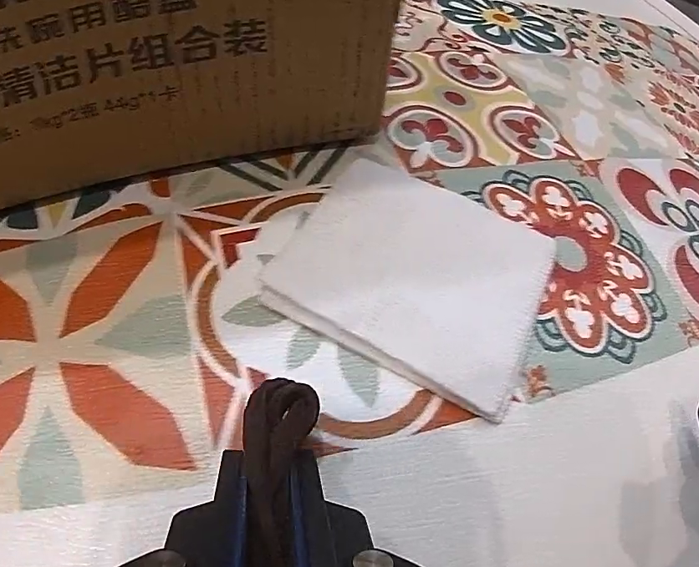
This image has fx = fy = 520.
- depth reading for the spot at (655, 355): 162mm
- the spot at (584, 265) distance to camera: 182mm
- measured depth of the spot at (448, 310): 158mm
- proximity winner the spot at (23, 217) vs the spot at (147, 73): The spot at (147, 73)
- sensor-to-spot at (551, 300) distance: 170mm
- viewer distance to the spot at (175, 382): 138mm
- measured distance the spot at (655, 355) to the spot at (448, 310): 82mm
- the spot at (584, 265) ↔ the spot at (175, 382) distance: 151mm
